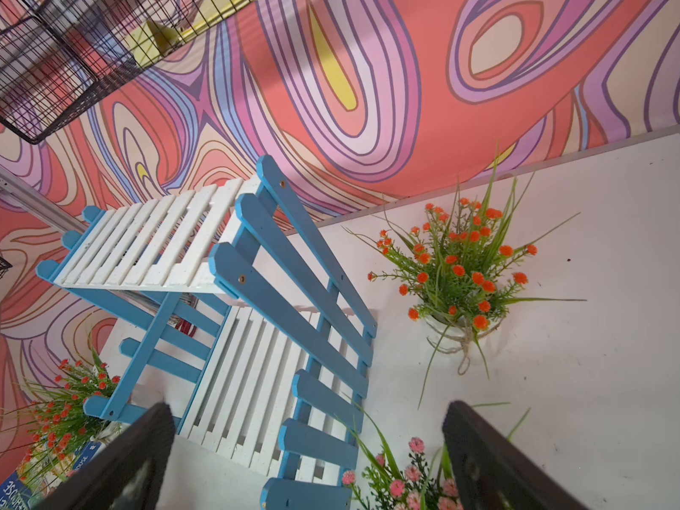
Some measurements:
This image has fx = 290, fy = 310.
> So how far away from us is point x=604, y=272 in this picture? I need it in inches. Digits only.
14.4
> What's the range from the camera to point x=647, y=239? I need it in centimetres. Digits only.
36.9
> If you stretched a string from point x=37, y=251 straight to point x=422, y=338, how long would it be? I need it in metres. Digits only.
0.860
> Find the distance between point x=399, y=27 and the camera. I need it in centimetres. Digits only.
37.8
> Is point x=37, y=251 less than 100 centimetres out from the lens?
yep
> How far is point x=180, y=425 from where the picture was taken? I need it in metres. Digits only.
0.435
